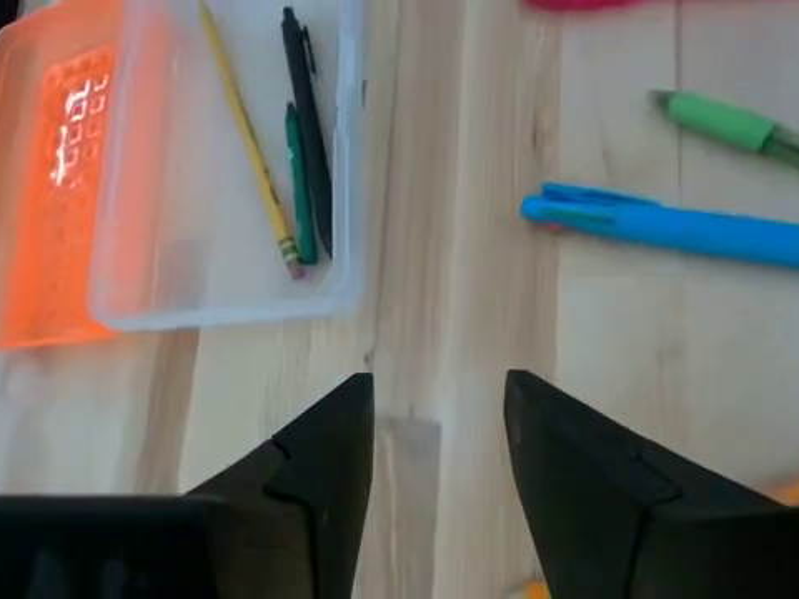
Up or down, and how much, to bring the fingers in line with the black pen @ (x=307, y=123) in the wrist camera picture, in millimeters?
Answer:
up: 49 millimeters
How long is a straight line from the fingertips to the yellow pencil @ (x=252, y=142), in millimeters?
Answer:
221 millimeters
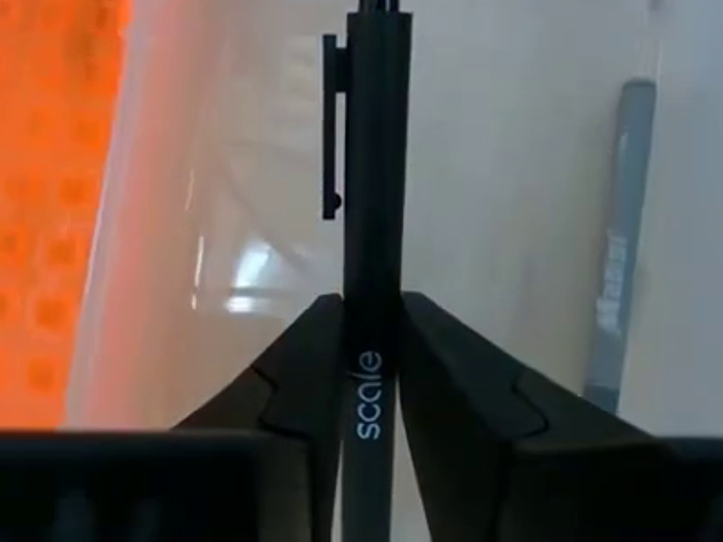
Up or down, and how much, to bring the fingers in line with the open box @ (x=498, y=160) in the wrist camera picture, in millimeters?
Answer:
up: 17 millimeters
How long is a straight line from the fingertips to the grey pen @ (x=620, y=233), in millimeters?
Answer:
81 millimeters
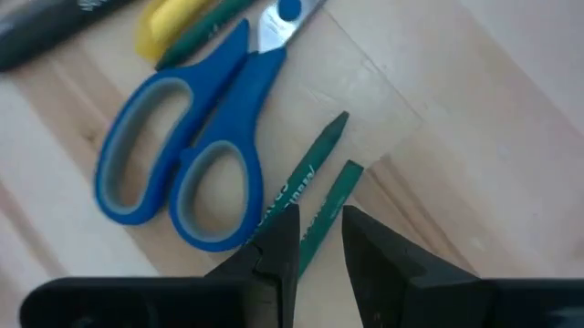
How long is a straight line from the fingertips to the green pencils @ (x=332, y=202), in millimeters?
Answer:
17 millimeters
